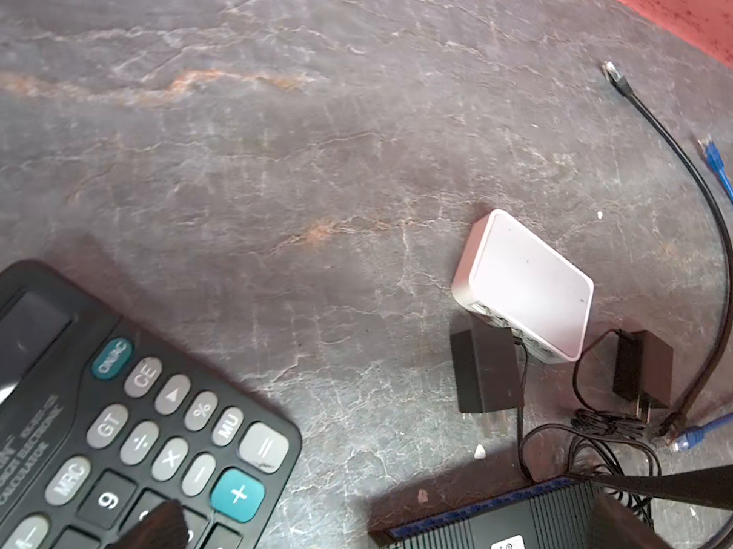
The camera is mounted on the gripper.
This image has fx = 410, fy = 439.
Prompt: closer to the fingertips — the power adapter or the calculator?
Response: calculator

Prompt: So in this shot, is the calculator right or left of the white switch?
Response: left

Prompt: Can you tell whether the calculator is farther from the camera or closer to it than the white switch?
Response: closer

